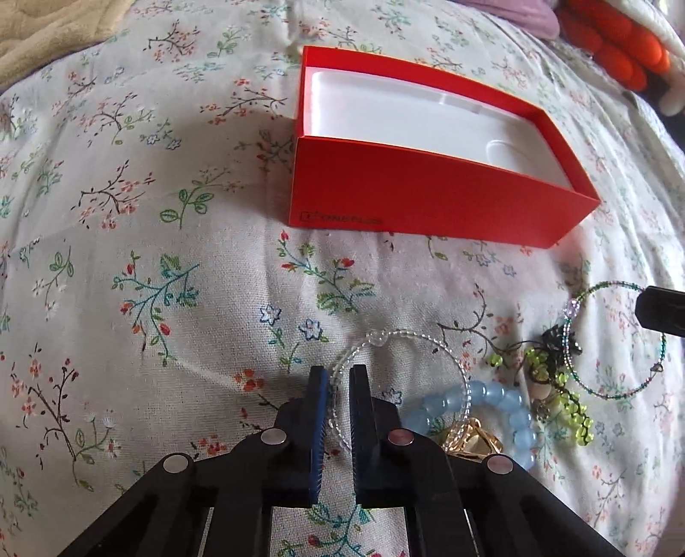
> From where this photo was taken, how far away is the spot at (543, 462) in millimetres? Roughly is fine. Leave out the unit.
124
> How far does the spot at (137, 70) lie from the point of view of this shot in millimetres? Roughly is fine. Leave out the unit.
195
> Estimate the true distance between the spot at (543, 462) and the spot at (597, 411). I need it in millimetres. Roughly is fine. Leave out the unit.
61
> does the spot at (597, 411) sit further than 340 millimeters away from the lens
No
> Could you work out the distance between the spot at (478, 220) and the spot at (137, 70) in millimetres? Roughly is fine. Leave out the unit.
320
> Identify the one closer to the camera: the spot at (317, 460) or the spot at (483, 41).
spot at (317, 460)
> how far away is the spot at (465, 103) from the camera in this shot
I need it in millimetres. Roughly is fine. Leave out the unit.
172
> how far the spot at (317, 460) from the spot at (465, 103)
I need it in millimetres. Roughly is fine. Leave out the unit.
215
